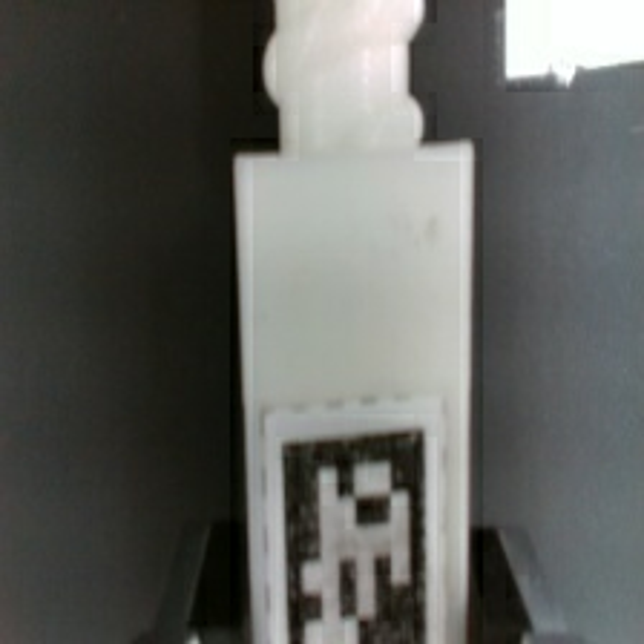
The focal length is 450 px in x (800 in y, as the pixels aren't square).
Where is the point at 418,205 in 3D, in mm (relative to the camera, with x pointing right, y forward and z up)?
(12, 61, 8)

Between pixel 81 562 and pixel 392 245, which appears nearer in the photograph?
pixel 392 245

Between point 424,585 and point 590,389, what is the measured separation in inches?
2.22

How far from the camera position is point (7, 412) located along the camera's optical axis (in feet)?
0.29

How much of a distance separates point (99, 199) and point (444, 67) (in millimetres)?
69

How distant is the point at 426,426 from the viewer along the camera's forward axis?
64 mm

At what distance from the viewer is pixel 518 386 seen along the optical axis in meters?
0.10

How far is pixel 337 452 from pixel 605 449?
2.79 inches

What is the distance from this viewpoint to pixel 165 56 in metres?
0.09

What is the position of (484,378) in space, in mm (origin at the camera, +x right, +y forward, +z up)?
(34, 97, -7)

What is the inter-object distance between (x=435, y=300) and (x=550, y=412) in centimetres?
5.2

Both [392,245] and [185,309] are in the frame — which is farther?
[185,309]

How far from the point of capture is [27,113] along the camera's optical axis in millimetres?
85

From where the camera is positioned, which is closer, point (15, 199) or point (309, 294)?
point (309, 294)

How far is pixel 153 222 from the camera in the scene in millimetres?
89

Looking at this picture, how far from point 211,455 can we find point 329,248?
0.05 metres

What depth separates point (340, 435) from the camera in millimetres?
63

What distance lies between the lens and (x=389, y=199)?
0.199 feet

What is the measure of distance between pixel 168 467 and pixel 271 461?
40mm

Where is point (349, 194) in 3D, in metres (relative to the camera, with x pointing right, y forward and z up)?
(0.003, 0.060, 0.009)

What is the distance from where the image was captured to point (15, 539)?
0.302 ft
